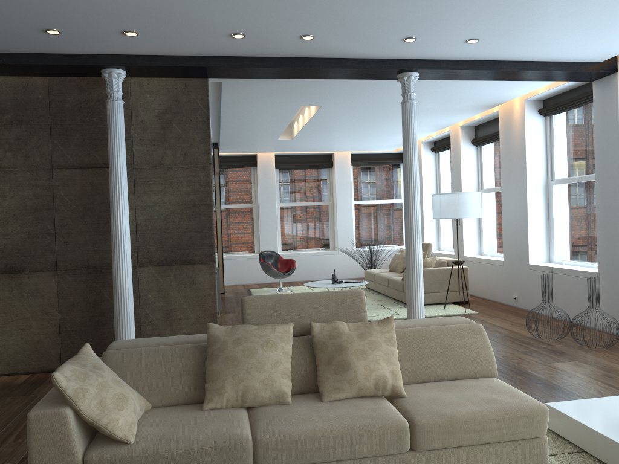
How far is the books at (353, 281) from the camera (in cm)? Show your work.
Edge pixels: (343, 281), (364, 281)
True size ~ 33.5 cm
Size in the image = 364 - 343 = 21 px
Focal length ~ 540 px
Distance = focal length * true size / size in the image = 540 * 33.5 / 21 = 861.4 cm
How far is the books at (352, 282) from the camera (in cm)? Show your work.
Edge pixels: (342, 281), (365, 281)
True size ~ 37.3 cm
Size in the image = 365 - 342 = 23 px
Distance = focal length * true size / size in the image = 540 * 37.3 / 23 = 875.7 cm
